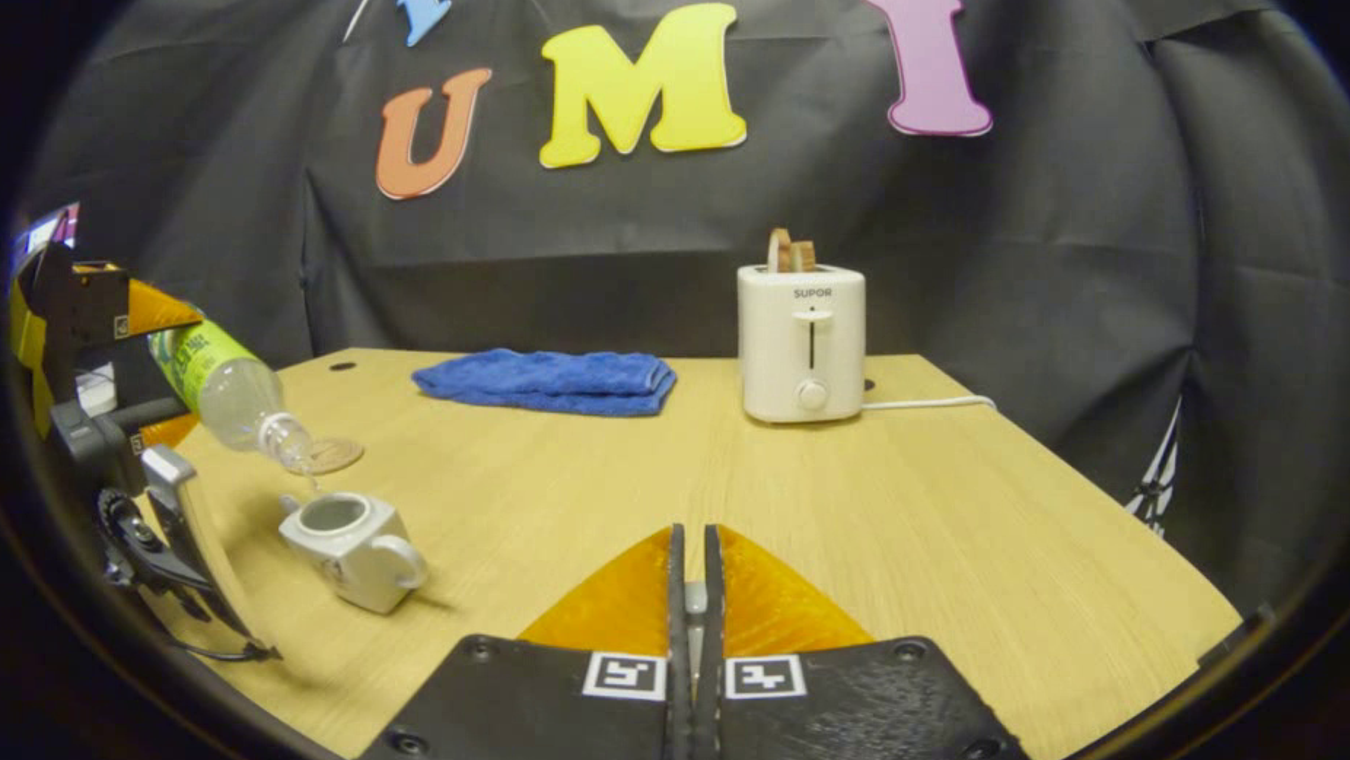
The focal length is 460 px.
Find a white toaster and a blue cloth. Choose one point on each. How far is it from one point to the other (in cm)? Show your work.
White toaster: pixel (798, 305), depth: about 42.6 cm
Blue cloth: pixel (611, 385), depth: about 52.8 cm
Offset across the image: about 21.9 cm
Depth offset = 52.8 - 42.6 = 10.2 cm
Straight-line distance = sqrt(offset across the image^2 + depth offset^2) = sqrt(21.9^2 + 10.2^2) = 24.2 cm
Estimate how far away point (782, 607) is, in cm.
8.9
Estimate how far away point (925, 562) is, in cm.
21.1
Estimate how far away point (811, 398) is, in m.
0.436
